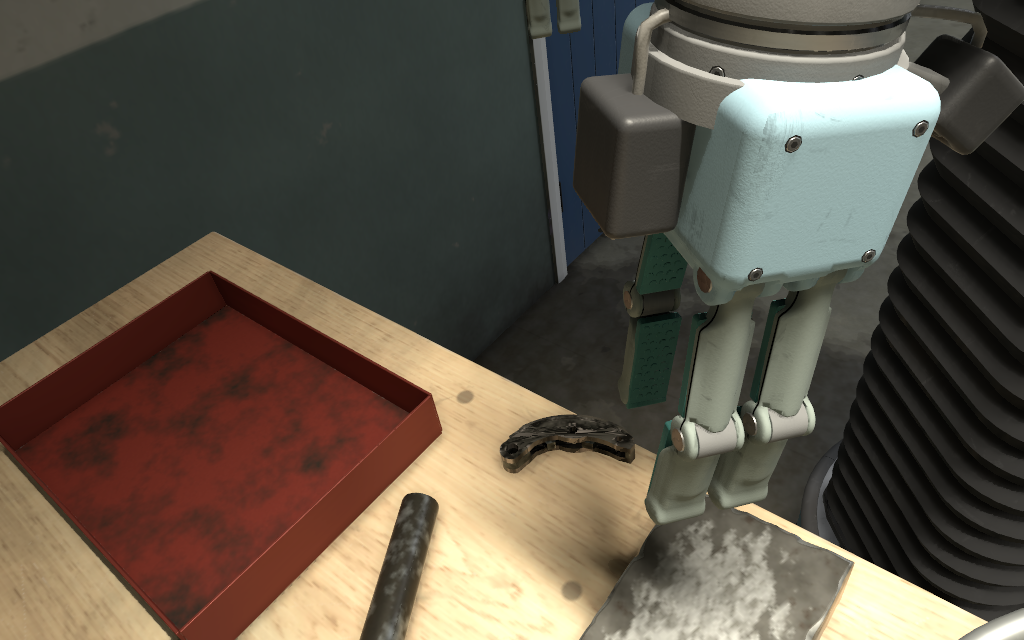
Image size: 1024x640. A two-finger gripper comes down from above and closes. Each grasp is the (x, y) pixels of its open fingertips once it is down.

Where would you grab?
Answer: [[564, 411], [568, 465]]

